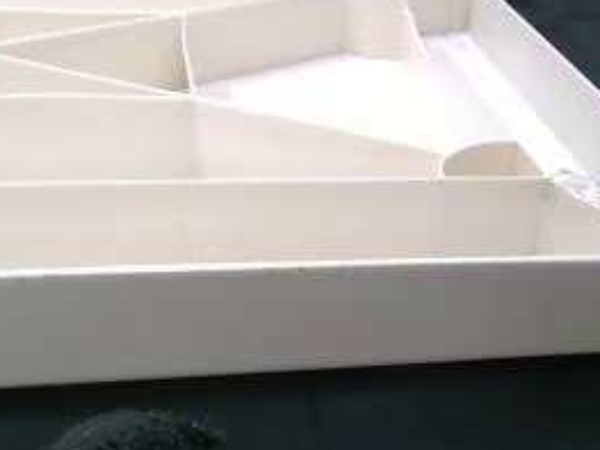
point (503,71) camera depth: 44 centimetres
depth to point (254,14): 42 centimetres
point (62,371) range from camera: 23 centimetres
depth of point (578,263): 23 centimetres
